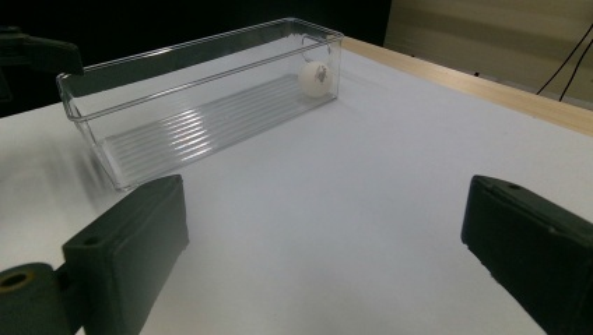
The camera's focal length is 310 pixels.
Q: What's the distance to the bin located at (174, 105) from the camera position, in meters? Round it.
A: 0.24 m.
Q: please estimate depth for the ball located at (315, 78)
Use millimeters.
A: 320 mm.
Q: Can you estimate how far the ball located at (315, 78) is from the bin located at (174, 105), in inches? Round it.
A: 6 in.
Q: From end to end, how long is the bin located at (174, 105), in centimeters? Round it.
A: 25 cm.
